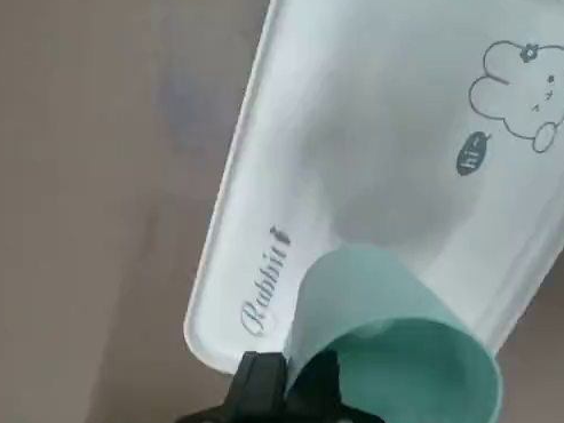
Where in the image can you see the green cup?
(390,341)

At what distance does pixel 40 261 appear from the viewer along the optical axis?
1.029 ft

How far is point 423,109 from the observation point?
259mm

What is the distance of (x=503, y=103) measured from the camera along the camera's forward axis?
10.01 inches

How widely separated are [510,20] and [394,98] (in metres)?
0.07

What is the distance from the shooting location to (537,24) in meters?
0.24

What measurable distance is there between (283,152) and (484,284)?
16.7cm

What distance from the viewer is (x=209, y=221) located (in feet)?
0.97

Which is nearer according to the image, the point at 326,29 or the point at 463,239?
the point at 326,29

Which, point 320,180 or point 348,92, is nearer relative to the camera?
point 348,92

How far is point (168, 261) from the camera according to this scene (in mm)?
308

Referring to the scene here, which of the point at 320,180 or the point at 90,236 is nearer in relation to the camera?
the point at 320,180

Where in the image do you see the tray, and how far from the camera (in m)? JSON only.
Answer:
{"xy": [430, 129], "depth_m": 0.263}

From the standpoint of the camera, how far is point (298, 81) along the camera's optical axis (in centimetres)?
25.8

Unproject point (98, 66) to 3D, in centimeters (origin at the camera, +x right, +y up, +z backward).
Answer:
(-10.3, 8.2, -26.5)

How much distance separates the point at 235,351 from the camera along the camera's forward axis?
12.93 inches

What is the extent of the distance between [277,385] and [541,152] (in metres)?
0.23

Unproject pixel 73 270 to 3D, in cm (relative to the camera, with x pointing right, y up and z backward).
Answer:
(-14.3, -4.1, -31.5)

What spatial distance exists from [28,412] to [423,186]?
1.169 feet
